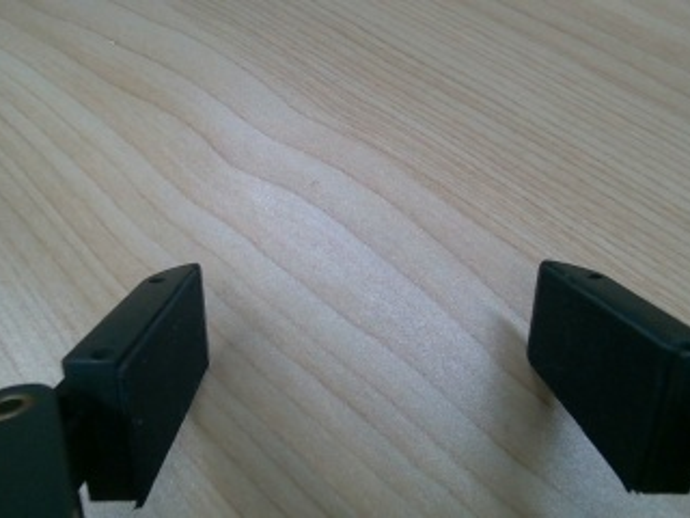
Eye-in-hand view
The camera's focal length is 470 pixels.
Question: i need the depth for pixel <102, 264>
In cm, please. Digits only.
Answer: 11

Question: i need the depth for pixel <572, 277>
In cm, please. Digits only.
Answer: 8

Question: i need the depth for pixel <141, 333>
In cm, please. Digits only.
Answer: 7

Question: i need the depth for pixel <7, 87>
In cm, please. Digits only.
Answer: 14

Question: i need the depth for pixel <412, 439>
In cm, please. Digits only.
Answer: 10

Question: i need the depth for pixel <1, 93>
In cm, please. Digits only.
Answer: 14

Question: Looking at this photo, what's the depth of pixel <233, 355>? In cm, please. Digits only.
Answer: 10

